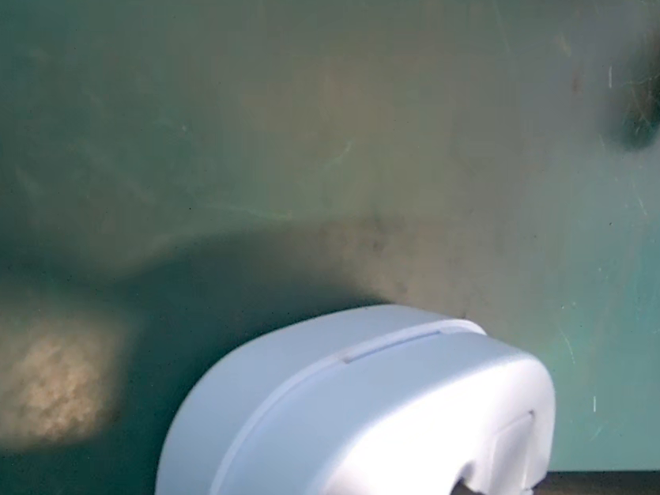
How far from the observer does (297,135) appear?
0.110 metres

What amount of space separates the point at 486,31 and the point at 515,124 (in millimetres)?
31

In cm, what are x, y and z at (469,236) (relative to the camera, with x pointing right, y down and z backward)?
(4.0, -0.3, -16.1)

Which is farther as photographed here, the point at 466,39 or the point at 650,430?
the point at 650,430

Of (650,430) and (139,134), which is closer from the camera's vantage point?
(139,134)

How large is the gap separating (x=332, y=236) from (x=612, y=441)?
0.245m

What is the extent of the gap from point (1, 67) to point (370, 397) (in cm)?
7.4

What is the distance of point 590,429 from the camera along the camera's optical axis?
267 mm

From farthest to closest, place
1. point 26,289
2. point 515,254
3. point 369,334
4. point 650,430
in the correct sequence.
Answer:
point 650,430 → point 515,254 → point 369,334 → point 26,289

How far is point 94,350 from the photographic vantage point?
88mm

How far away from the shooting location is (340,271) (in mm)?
126

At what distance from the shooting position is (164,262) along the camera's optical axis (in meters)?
0.094

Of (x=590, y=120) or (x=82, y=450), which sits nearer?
(x=82, y=450)

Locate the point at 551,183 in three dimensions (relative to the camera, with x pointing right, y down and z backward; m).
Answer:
(0.074, -0.020, -0.189)

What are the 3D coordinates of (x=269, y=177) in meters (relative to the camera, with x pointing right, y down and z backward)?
(-0.013, -0.013, -0.107)

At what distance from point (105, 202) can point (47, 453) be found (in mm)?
41

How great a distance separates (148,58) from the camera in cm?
8.6

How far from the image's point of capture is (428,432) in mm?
95

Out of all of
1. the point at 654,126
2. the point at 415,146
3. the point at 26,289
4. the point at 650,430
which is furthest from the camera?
the point at 650,430

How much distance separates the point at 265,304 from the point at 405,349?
0.030 metres

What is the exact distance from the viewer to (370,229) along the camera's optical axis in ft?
0.428

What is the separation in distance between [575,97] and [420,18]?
0.085 meters

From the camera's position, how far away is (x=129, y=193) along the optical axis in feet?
0.286
